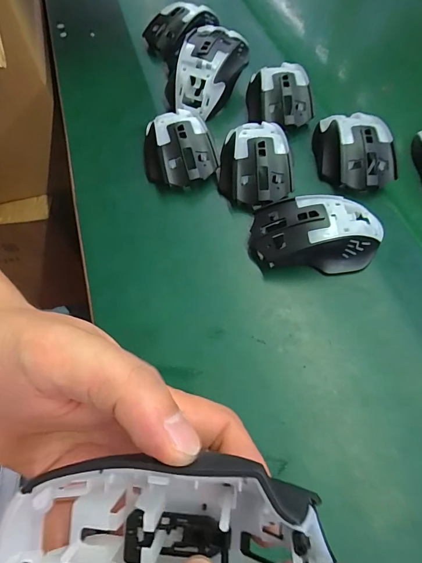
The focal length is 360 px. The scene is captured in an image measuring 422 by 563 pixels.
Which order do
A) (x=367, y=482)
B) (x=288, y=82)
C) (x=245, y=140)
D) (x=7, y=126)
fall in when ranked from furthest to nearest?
(x=7, y=126)
(x=288, y=82)
(x=245, y=140)
(x=367, y=482)

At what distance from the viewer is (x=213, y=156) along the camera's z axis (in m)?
0.36

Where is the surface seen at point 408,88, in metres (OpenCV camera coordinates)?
(0.526, -0.515, 0.949)

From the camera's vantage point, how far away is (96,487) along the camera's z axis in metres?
0.15

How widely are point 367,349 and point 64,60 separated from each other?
20.64 inches

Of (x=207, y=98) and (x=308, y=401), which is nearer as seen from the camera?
(x=308, y=401)

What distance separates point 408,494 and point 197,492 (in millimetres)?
163

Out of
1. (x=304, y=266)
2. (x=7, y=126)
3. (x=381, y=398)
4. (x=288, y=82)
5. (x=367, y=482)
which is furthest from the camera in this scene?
(x=7, y=126)

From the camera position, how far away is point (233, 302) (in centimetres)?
30.6

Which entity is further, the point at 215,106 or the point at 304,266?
the point at 215,106

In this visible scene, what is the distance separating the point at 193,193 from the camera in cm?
36.7

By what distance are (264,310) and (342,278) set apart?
7.5cm

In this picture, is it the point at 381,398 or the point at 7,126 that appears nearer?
the point at 381,398

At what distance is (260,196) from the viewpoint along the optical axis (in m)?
0.34

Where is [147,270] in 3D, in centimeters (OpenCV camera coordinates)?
(-5.9, -1.1, 33.4)

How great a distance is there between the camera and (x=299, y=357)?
10.93 inches

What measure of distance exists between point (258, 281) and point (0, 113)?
45.0cm

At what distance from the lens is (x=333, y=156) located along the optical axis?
1.157 feet

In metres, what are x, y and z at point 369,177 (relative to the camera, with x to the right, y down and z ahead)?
(0.149, -0.098, 0.334)

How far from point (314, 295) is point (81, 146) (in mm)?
320

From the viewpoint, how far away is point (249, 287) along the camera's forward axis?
1.029 ft

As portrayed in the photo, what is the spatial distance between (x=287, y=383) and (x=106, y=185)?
10.90 inches

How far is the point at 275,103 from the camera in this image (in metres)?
0.39
